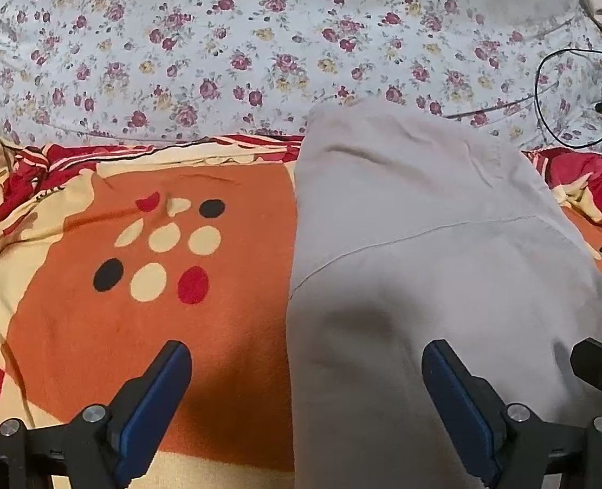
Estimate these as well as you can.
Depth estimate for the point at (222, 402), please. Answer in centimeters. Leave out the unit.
17.4
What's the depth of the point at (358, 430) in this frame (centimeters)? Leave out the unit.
10.9
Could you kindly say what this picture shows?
The picture shows a light greyish-beige cloth item lying on colorful patterned fabrics, with dark gripper fingers in the foreground.
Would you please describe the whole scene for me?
A plain greyish-beige piece of cloth with a seam across it lies on an orange, cream and red patterned cloth decorated with colored dots. Behind them is a pale fabric printed with small flowers, and a thin dark cable curves in at the upper right. Black and blue gripper fingers reach in from the bottom of the view.
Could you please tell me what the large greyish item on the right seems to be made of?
It seems to be made of soft woven fabric.
